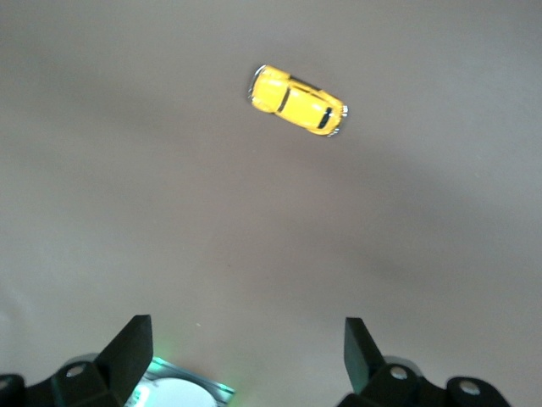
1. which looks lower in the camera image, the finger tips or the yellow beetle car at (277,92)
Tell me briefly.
In the camera image, the finger tips appear lower than the yellow beetle car at (277,92).
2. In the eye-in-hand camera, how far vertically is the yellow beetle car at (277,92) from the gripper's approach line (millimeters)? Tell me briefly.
Should be 158 mm up.
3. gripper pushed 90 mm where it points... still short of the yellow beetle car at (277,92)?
yes
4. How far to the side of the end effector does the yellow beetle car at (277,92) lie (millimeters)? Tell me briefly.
For the yellow beetle car at (277,92): 17 mm right.
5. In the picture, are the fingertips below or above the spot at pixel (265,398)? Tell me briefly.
In the picture, the fingertips are above the spot at pixel (265,398).
